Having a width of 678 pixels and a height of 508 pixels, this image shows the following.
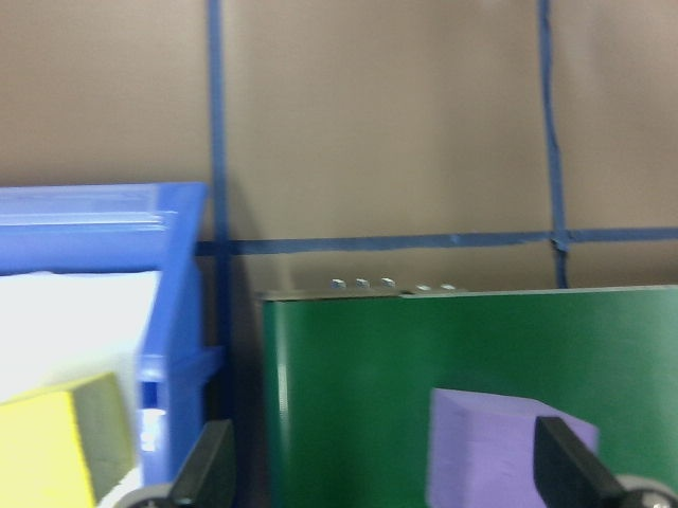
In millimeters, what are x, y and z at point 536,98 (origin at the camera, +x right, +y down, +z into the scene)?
(140, -113, 355)

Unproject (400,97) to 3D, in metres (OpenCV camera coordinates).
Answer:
(0.041, -0.111, 0.349)

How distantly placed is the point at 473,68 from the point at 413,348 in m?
0.21

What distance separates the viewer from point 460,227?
1.138 ft

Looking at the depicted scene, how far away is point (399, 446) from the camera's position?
275 mm

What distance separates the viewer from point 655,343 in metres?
0.28

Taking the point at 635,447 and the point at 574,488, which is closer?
the point at 574,488

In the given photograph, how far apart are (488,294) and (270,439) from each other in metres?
0.15

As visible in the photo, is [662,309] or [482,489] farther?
[662,309]

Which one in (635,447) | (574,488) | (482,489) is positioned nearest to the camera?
(574,488)

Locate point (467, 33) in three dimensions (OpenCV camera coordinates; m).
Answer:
(0.090, -0.160, 0.354)

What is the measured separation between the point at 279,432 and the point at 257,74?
23.7 centimetres

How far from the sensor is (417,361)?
0.28 meters

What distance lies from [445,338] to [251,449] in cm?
15.5

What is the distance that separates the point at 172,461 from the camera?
0.21 m

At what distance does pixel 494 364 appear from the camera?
10.92 inches

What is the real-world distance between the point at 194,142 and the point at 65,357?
16.3cm

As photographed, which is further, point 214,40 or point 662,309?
point 214,40

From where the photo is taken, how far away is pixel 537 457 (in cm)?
13.8

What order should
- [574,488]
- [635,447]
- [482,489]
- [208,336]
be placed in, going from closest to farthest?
[574,488]
[482,489]
[635,447]
[208,336]

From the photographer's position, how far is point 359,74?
348mm

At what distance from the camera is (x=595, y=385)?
281 millimetres

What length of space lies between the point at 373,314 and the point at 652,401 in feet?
0.56
